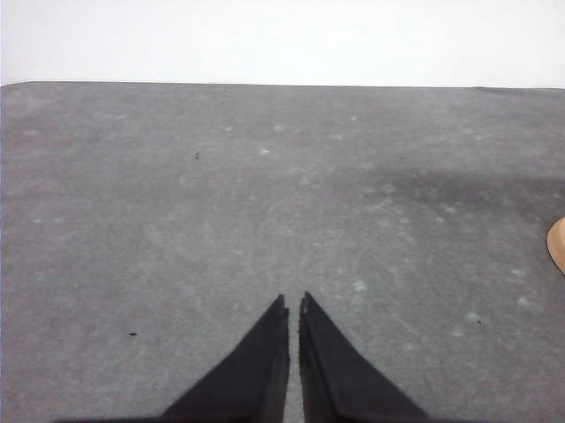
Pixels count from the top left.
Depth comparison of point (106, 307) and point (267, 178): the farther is point (267, 178).
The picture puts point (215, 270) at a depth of 30 cm.
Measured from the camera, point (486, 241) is 34 cm away.
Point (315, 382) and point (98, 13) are 71 cm apart.
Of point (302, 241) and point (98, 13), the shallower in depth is point (302, 241).
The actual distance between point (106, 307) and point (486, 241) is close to 30 cm.
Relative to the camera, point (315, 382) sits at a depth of 9 cm.
